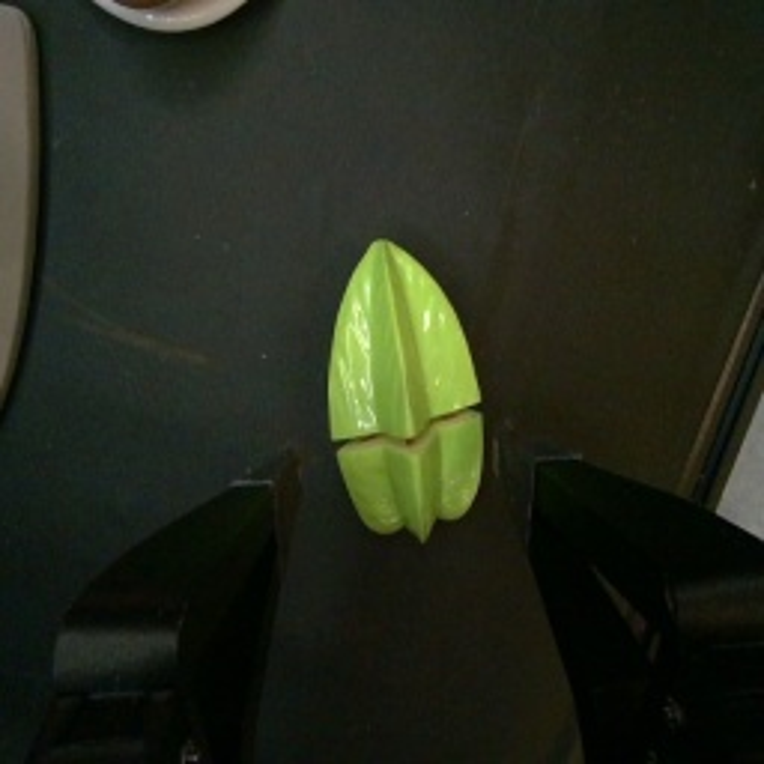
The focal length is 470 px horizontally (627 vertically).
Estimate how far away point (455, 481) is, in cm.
17.1
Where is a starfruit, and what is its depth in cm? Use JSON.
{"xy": [404, 392], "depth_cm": 15.7}
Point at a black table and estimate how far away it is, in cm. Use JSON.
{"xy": [568, 213], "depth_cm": 17.8}
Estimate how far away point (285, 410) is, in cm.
18.7
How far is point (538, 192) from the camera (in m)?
0.176
